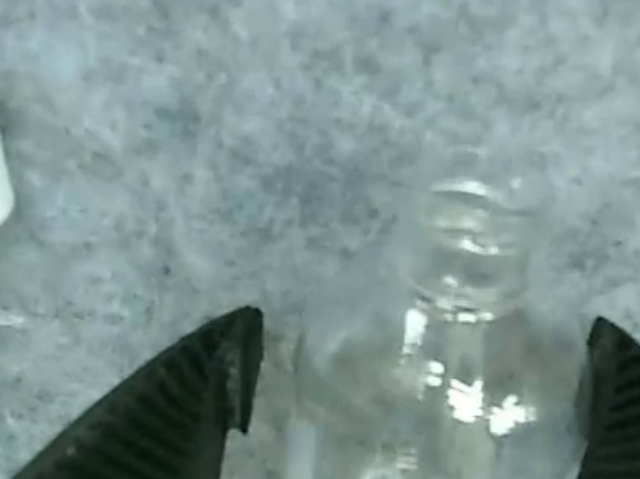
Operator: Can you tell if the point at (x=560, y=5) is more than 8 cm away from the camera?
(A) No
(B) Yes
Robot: (B)
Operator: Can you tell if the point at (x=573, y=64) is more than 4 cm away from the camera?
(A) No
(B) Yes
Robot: (B)
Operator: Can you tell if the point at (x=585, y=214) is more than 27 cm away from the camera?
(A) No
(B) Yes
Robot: (A)
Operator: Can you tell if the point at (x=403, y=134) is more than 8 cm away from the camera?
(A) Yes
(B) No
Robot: (A)
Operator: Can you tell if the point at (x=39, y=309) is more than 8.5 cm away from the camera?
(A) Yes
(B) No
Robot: (A)
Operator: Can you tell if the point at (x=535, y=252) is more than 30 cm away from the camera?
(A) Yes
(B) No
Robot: (B)
